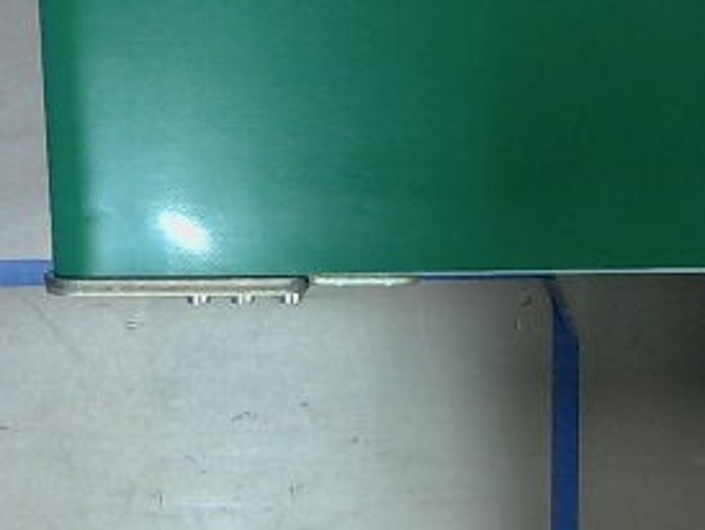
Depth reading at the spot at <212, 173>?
0.363 m.

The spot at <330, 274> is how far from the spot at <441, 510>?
0.128 m.

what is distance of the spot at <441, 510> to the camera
0.448 m.

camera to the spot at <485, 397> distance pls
0.439 m.

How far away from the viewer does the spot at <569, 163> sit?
0.354 m.

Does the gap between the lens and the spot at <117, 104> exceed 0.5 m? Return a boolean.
False

